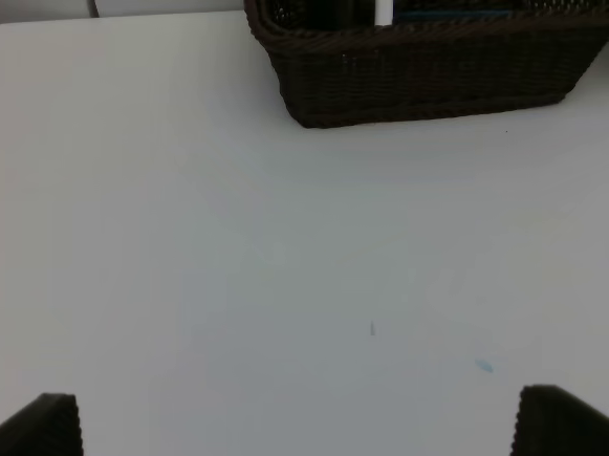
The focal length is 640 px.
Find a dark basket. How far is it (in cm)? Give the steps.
Position in the image: (420, 84)
Edge pixels: (272, 64), (590, 64)
Size in the image = 590 - 272 = 318 px
True size ≈ 24.1 cm
Depth = focal length × true size / size in the image = 640 × 24.1 / 318 = 48.5 cm
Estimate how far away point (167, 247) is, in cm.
46.3
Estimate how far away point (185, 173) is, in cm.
50.3
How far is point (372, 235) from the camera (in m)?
0.463
